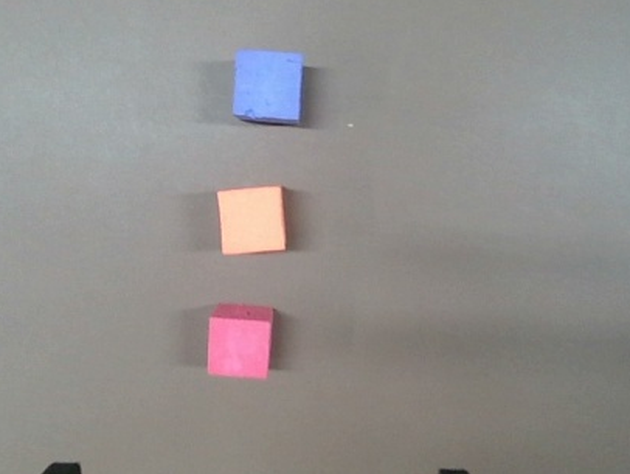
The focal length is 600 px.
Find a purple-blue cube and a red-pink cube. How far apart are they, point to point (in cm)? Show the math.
Purple-blue cube: pixel (267, 75), depth ≈ 55.3 cm
Red-pink cube: pixel (239, 338), depth ≈ 59.6 cm
Gap across the image ≈ 24.7 cm
Depth gap = 59.6 - 55.3 = 4.3 cm
Distance = √(gap across the image² + depth gap²) = √(24.7² + 4.3²) = 25.1 cm
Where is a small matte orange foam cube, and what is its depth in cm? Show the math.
Location: (253, 223)
Opposite edges: (249, 189), (254, 252)
Apparent size = √((254 - 249)² + (252 - 189)²) = 63 px
Real size ≈ 5.9 cm
Distance = focal length × real size / apparent size = 600 × 5.9 / 63 = 56.2 cm
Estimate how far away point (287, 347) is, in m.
0.66
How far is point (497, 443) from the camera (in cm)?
67.6
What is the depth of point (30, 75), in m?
0.61
